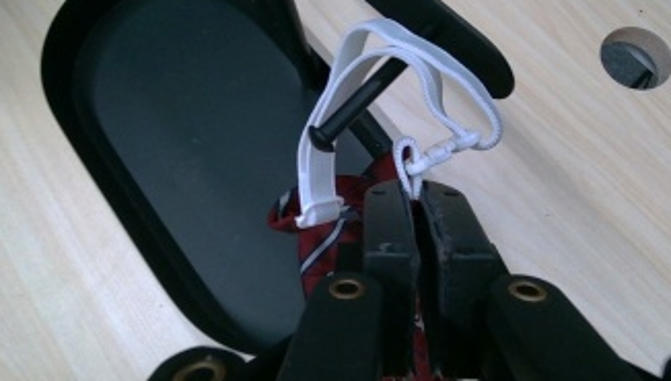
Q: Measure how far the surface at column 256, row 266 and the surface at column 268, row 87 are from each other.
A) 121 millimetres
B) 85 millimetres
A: A
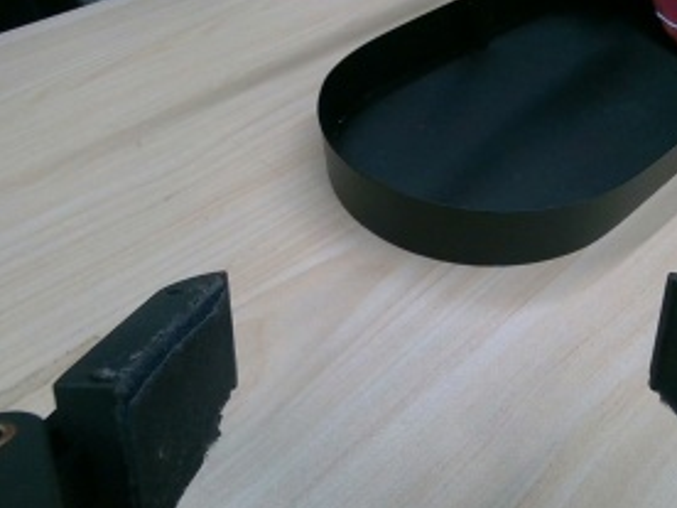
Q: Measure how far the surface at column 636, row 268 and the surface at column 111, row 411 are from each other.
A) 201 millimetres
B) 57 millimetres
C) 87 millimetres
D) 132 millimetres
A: A
